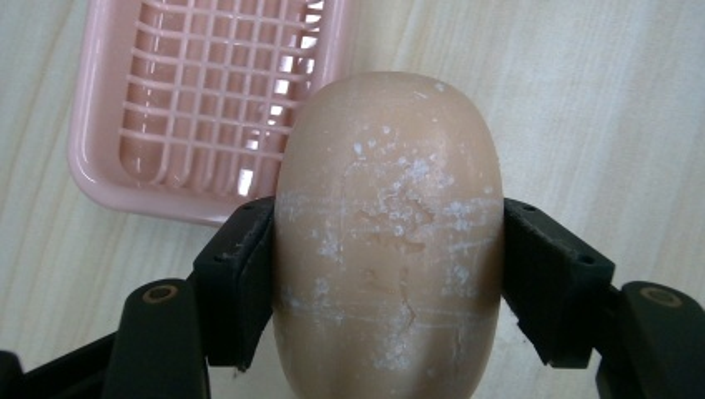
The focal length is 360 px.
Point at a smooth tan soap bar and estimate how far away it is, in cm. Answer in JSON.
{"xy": [388, 213], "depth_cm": 7.4}
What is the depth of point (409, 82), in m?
0.083
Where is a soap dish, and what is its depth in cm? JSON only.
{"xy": [148, 153], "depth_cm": 13.1}
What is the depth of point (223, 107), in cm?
13.4
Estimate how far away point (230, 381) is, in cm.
14.8
